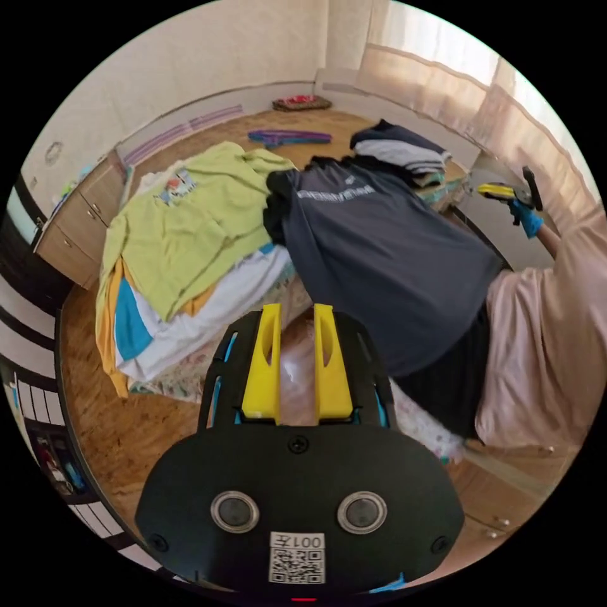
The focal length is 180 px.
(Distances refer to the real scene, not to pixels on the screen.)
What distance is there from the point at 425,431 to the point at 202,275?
574 mm

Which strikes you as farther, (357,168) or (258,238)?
(357,168)

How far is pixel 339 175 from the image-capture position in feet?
1.59

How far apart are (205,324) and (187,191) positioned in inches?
15.97

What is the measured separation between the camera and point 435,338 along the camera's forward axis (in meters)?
0.23

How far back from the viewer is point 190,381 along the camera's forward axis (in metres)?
0.48

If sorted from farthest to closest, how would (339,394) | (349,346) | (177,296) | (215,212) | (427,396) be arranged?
1. (215,212)
2. (177,296)
3. (427,396)
4. (349,346)
5. (339,394)

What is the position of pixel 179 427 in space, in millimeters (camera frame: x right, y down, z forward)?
(-672, 634, 667)

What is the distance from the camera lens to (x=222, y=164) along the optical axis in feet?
1.38

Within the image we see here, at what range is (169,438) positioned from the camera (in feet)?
2.07

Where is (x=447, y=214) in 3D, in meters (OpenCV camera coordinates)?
(1.350, -0.879, 1.240)

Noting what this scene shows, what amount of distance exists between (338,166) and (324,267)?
0.45 metres

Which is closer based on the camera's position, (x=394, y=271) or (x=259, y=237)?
(x=394, y=271)

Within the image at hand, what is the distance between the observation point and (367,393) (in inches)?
2.63

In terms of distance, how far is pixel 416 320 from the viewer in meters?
0.25

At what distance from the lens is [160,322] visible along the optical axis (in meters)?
0.29

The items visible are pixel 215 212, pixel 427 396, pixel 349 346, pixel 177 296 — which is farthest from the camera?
pixel 215 212

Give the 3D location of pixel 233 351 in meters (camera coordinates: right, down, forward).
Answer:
(-0.036, 0.022, 0.084)

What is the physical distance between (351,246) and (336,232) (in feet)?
0.15

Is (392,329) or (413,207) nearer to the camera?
(392,329)

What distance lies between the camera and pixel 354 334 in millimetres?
95

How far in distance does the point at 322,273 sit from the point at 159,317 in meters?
0.35

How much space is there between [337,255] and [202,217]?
1.006ft
